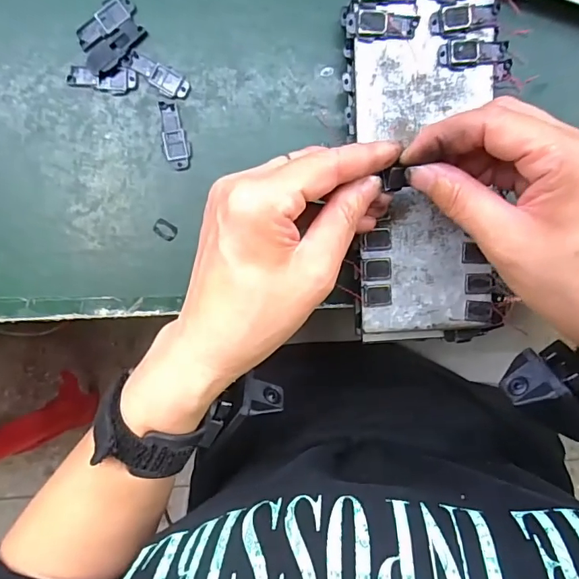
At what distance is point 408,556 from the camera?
0.201 metres

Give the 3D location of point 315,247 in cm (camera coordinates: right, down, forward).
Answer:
(1.2, -1.9, 21.9)

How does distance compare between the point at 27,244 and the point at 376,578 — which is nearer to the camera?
the point at 376,578

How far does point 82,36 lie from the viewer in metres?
0.297

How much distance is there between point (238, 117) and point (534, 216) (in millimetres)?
188

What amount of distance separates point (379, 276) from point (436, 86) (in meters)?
0.114

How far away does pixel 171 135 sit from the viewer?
304 mm

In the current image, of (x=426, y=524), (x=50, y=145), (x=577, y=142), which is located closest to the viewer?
(x=577, y=142)

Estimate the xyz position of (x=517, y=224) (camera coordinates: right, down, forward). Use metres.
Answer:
(0.102, -0.029, 0.204)

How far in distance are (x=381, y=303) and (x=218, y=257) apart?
0.377 feet

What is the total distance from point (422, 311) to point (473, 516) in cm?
11.7

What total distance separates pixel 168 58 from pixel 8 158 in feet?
0.380

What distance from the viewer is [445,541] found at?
20.5 cm

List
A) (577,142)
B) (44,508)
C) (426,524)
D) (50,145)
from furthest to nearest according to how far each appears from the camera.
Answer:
(50,145) > (44,508) > (426,524) > (577,142)

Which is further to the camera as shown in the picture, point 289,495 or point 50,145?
point 50,145

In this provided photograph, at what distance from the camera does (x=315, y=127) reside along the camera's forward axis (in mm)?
302

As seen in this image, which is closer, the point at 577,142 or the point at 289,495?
the point at 577,142

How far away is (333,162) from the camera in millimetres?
213

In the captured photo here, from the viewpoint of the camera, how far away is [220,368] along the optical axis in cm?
22.1

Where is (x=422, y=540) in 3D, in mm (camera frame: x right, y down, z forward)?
(61, 115, 207)

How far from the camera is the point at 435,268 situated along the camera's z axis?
282mm

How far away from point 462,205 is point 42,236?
0.254 m

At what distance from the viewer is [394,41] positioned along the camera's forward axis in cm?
27.0
